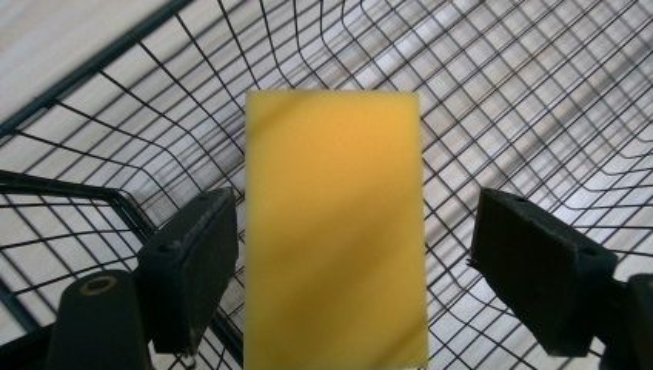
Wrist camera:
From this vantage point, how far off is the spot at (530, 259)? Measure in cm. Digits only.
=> 7.5
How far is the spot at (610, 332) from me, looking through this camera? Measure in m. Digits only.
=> 0.062
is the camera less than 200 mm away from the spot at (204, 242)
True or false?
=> True
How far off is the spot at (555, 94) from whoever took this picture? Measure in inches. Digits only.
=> 6.7
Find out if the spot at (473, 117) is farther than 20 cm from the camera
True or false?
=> False
